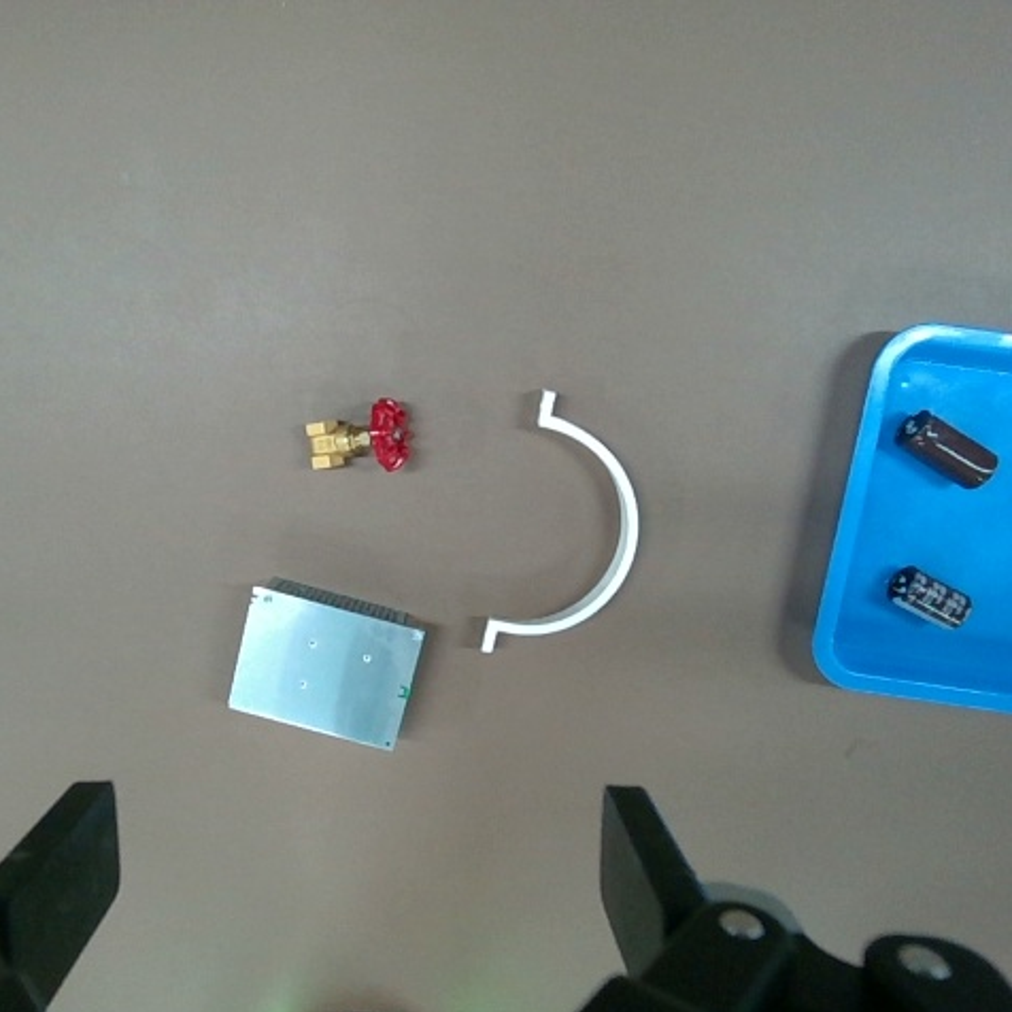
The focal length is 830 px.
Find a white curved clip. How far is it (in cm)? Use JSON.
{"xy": [547, 626], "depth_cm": 61.0}
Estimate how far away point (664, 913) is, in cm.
11.4
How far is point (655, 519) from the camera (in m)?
0.617
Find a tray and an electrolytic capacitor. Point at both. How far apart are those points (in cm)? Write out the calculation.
Tray: pixel (1002, 541), depth ≈ 60.1 cm
Electrolytic capacitor: pixel (945, 447), depth ≈ 56.9 cm
Offset across the image ≈ 9.2 cm
Depth offset = 60.1 - 56.9 = 3.2 cm
Distance = √(offset across the image² + depth offset²) = √(9.2² + 3.2²) = 9.7 cm
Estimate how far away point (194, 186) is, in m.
0.600
